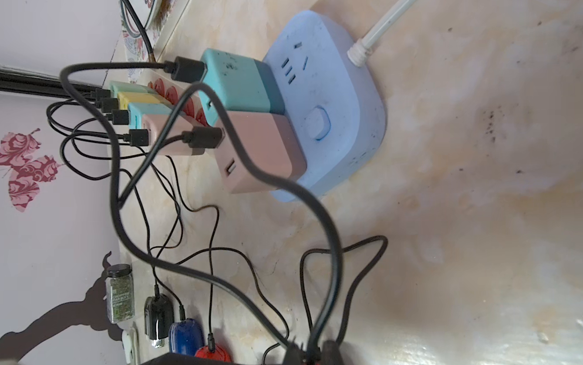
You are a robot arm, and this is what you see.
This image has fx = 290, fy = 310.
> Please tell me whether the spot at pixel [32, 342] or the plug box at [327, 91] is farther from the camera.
The spot at pixel [32, 342]
